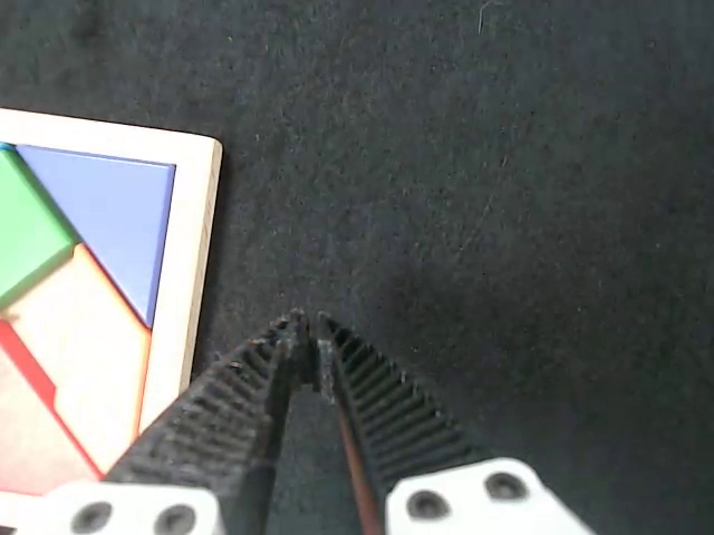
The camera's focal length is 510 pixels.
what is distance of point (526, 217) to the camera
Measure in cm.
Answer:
15.1 centimeters
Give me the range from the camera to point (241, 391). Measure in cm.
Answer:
9.9 centimeters
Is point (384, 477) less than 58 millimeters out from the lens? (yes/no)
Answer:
No
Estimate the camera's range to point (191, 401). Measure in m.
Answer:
0.096 meters
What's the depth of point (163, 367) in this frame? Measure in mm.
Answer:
151 millimeters
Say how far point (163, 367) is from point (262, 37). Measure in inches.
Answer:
4.1 inches
